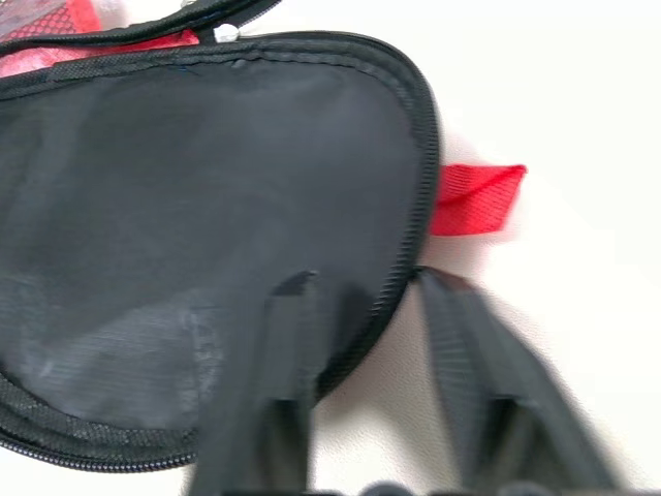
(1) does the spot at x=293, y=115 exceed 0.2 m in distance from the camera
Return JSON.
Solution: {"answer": false}
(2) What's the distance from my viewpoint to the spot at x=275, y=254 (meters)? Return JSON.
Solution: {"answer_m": 0.111}
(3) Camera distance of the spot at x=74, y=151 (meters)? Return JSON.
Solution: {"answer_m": 0.151}
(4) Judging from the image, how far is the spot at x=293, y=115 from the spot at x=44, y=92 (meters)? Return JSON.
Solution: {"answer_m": 0.117}
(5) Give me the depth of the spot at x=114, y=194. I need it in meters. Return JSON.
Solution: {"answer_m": 0.137}
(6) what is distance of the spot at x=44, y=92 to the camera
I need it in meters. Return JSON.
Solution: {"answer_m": 0.167}
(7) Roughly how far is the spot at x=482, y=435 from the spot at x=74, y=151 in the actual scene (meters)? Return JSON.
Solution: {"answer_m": 0.162}
